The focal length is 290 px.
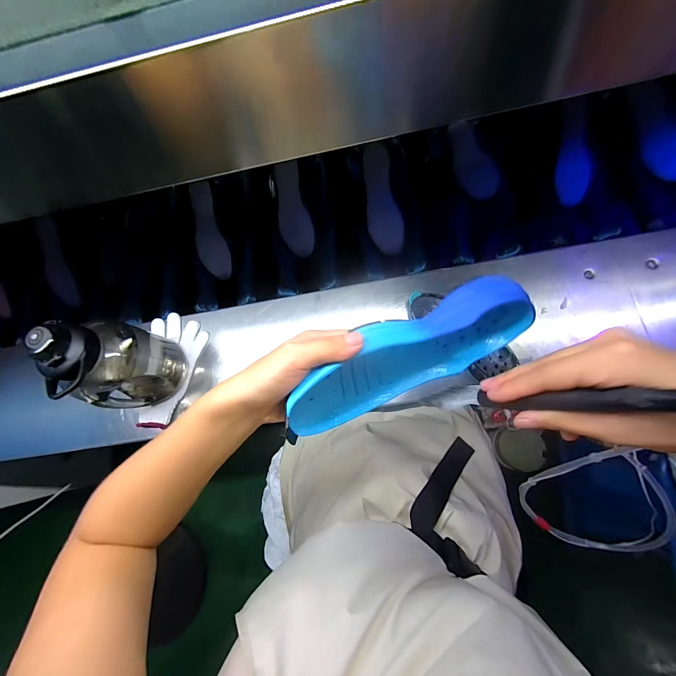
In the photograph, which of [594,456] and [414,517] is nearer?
[594,456]

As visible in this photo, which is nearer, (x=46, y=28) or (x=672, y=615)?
(x=46, y=28)

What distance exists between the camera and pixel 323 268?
643 millimetres

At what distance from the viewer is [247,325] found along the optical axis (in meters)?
0.575

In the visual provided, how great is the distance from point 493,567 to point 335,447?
23.6 centimetres

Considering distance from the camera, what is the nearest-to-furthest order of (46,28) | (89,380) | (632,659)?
(46,28), (89,380), (632,659)

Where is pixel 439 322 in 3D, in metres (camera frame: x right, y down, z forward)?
(0.085, -0.013, 0.244)

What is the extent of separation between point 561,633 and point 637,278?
1.412 m

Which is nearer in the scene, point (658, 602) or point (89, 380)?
point (89, 380)

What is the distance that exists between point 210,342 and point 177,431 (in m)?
0.371

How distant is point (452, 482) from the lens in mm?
406

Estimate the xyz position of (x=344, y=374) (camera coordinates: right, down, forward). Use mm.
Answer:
(6, 31, 247)

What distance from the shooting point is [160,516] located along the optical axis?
0.250 metres

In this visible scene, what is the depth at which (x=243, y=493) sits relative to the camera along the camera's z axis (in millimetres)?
1115

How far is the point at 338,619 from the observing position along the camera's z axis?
185mm

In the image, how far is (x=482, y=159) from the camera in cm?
55.3

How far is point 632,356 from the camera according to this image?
155mm

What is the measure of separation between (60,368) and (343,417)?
0.389m

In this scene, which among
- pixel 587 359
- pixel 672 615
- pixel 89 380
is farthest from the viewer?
pixel 672 615

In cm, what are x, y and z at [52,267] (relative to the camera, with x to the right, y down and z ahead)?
(-64.6, -15.8, 65.9)

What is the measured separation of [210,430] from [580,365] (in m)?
0.253

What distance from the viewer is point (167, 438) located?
0.237 metres

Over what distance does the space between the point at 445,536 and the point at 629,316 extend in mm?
485
